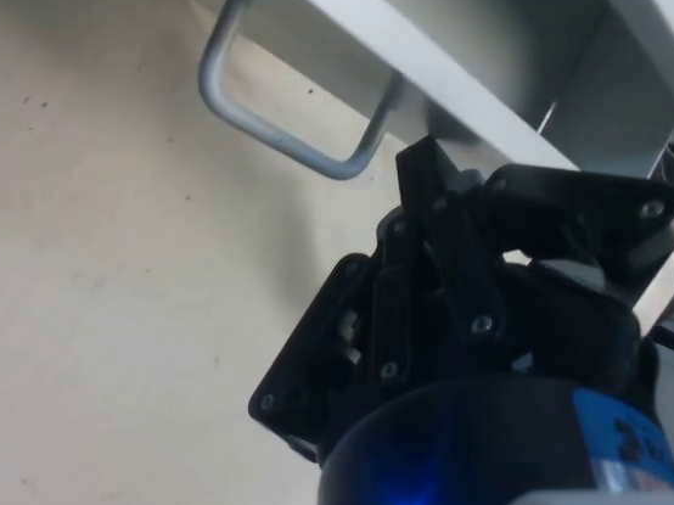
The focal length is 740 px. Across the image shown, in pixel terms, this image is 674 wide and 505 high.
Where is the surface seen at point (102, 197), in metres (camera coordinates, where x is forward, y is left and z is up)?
(0.505, 0.159, 0.037)

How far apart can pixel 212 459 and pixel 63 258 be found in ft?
0.786

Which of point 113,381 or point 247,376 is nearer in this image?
point 113,381

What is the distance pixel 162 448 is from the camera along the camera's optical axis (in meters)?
0.607

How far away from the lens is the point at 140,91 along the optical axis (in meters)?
0.495

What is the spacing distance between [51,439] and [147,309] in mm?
117

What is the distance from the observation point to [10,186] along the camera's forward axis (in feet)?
1.532

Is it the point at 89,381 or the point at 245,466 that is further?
the point at 245,466

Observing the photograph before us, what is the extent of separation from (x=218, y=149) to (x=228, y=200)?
0.041 metres

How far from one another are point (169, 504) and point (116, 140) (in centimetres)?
32.1

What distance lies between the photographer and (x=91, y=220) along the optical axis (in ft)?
1.660

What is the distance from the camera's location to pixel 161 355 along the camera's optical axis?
577mm

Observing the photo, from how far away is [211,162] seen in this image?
0.544 meters

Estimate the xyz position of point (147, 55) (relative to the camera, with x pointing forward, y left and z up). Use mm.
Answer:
(489, 123, 128)

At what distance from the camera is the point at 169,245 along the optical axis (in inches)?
21.57

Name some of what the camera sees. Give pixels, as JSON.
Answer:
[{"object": "grey metal handle", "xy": [286, 139]}]

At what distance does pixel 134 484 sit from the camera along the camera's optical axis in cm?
60.2

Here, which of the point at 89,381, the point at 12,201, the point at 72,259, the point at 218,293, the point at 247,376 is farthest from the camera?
the point at 247,376
